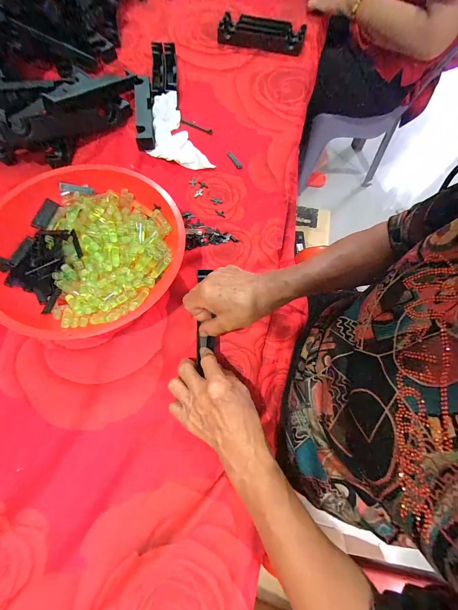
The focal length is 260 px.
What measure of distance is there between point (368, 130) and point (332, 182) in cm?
25.8

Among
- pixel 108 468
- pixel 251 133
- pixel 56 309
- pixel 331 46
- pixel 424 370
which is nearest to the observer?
pixel 424 370

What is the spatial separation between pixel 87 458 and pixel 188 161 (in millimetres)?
480

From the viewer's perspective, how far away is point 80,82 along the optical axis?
0.464m

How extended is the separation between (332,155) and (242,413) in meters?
1.415

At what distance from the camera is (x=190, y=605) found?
259mm

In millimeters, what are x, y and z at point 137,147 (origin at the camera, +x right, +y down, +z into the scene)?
(-169, -292, 480)

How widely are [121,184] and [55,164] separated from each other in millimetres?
172

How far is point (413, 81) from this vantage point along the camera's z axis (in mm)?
765

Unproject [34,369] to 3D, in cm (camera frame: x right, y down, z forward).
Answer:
(-24.4, 8.1, 32.5)

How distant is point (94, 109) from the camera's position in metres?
0.461

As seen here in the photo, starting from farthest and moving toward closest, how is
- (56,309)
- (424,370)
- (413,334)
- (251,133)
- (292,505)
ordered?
(251,133) → (56,309) → (292,505) → (413,334) → (424,370)

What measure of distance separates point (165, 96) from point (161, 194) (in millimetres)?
263

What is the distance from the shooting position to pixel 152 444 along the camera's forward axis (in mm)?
304

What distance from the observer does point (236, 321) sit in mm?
295

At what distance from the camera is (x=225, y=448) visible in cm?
26.4

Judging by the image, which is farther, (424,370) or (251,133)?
(251,133)

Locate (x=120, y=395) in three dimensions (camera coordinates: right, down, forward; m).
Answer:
(-0.132, 0.111, 0.317)

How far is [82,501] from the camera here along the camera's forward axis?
0.281 m

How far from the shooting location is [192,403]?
0.277 meters

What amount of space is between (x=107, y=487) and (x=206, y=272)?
28.1 cm

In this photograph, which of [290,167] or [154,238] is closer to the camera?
[154,238]

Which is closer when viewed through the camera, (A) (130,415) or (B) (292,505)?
(B) (292,505)
